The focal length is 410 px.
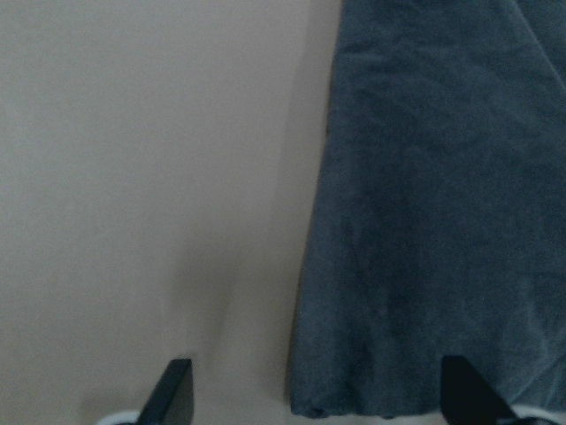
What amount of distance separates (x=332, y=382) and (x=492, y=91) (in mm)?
183

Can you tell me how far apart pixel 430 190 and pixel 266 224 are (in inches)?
3.33

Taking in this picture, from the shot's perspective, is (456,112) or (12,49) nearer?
(12,49)

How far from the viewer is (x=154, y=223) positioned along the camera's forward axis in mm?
175

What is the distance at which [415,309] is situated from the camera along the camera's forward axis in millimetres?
191

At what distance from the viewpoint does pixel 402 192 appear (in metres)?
0.201

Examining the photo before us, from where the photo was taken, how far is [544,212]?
8.85 inches

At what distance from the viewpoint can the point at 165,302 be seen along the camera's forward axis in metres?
0.173

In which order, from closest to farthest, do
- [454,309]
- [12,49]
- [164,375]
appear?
1. [164,375]
2. [12,49]
3. [454,309]

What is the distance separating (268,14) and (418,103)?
8.8cm

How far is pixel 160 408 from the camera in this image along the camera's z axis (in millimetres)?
107

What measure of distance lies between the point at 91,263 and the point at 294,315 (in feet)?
0.294

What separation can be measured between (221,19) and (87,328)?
0.148 m

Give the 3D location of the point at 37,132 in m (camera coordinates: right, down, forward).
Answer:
(-0.098, -0.033, 0.164)

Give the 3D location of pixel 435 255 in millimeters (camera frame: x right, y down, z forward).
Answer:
(74, 20, 200)

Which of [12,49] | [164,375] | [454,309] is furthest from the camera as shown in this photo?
[454,309]

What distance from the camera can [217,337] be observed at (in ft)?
0.583

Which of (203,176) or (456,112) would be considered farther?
(456,112)

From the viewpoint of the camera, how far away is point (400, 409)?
183 millimetres

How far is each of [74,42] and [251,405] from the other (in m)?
0.172

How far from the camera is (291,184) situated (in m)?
0.194

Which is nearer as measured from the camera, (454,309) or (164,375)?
(164,375)

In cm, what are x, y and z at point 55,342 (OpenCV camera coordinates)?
(-8.8, 4.9, 15.9)
